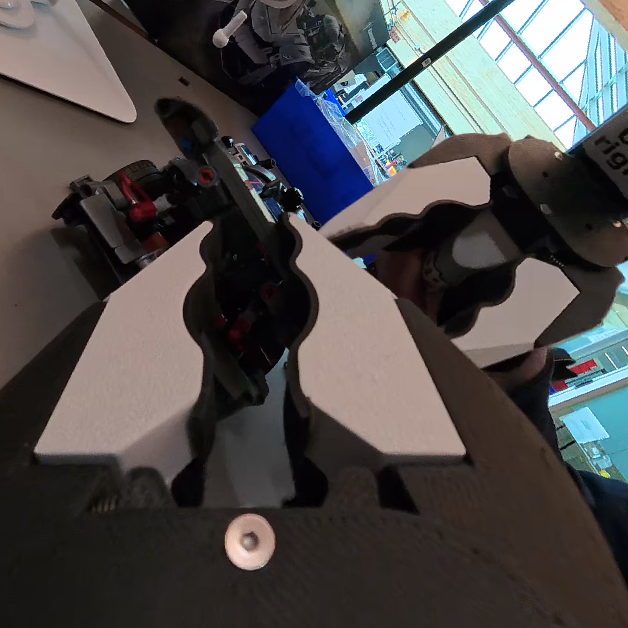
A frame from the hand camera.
Input: Say the depth of point [517, 380]. Give it in inches.
Output: ~12.1 in
Input: Where along the depth axis is point [23, 375], counting from the camera, in inches?
Output: ~2.8 in
Input: i need the depth for point [39, 32]
Give it in inches.
Output: ~8.8 in
Input: Guess how far point [558, 393] is from the lens. Give it in inches.
Output: ~169.0 in
Input: Does point [141, 466] fall at a range of less than 4 in from the camera? Return a boolean.
Output: true
Input: Estimate depth: point [627, 329]. Give it in inches.
Output: ~189.2 in
